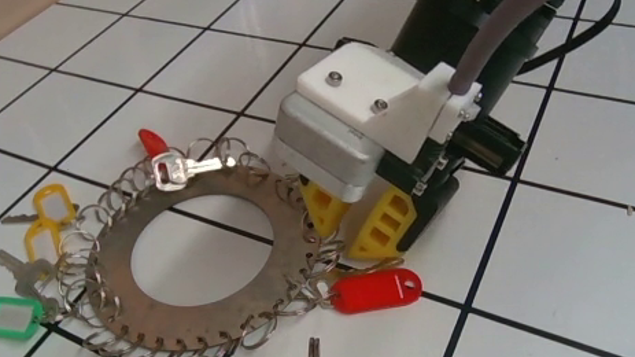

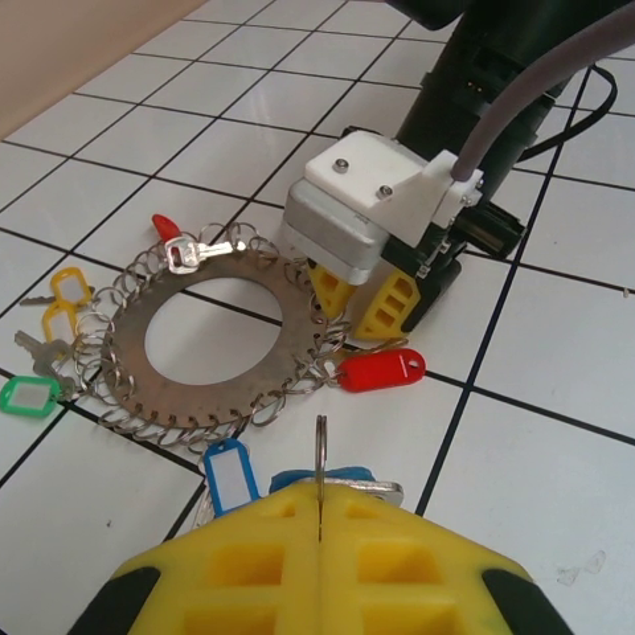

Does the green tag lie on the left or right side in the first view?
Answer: left
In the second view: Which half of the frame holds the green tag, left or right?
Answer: left
